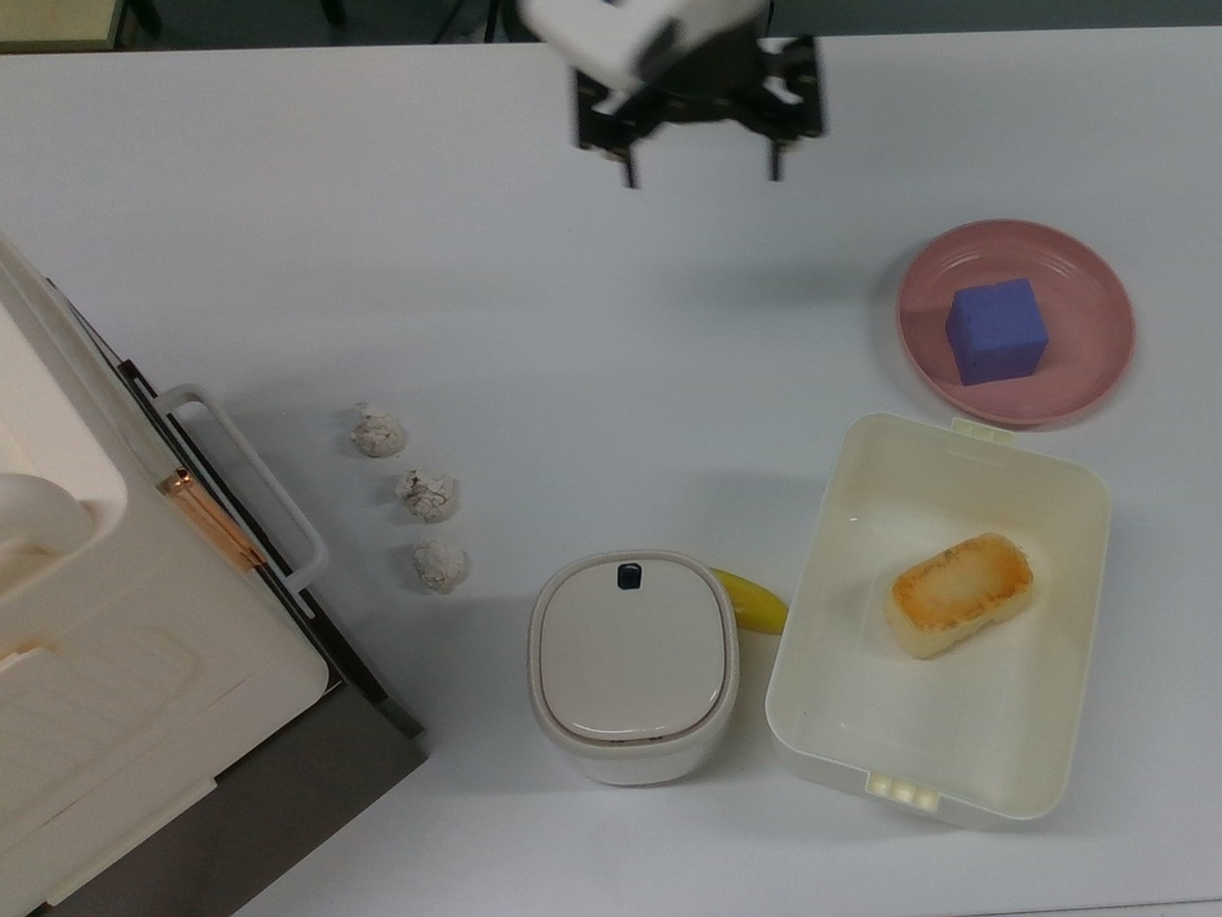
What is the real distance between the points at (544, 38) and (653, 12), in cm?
5.8
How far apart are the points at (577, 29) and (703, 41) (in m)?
0.075
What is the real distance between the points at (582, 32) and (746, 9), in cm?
9.8
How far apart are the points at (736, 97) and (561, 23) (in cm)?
14.6
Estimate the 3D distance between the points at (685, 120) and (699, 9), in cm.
13.1
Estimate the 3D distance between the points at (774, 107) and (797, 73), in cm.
5.5
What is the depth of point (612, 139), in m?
0.685
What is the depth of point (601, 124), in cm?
68.8
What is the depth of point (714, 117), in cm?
67.2
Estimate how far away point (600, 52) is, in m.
0.529
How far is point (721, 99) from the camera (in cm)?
64.5
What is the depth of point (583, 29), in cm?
53.1
